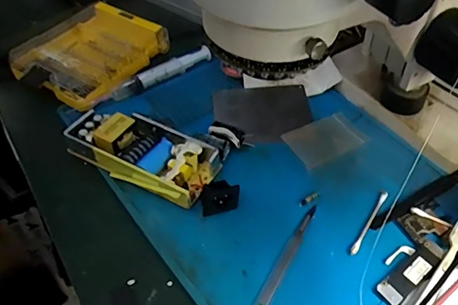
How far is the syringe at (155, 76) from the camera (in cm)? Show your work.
Opposite edges: (110, 96), (210, 51)
Actual span ≈ 12.0 cm
Span in pixels = √((210 - 110)² + (96 - 51)²) = 110 px
Focal length ≈ 440 px
Depth = focal length · actual span / span in pixels = 440 · 12.0 / 110 = 48.0 cm
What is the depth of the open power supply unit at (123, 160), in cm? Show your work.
Opposite edges: (72, 123), (209, 182)
Actual span ≈ 13.5 cm
Span in pixels = √((209 - 72)² + (182 - 123)²) = 149 px
Depth = focal length · actual span / span in pixels = 440 · 13.5 / 149 = 39.9 cm
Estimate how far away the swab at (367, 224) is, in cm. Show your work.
Opposite edges: (385, 191), (350, 255)
Actual span ≈ 6.0 cm
Span in pixels = √((385 - 350)² + (255 - 191)²) = 73 px
Depth = focal length · actual span / span in pixels = 440 · 6.0 / 73 = 36.2 cm
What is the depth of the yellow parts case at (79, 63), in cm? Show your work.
Opposite edges: (8, 62), (169, 39)
Actual span ≈ 18.1 cm
Span in pixels = √((169 - 8)² + (62 - 39)²) = 163 px
Depth = focal length · actual span / span in pixels = 440 · 18.1 / 163 = 48.9 cm
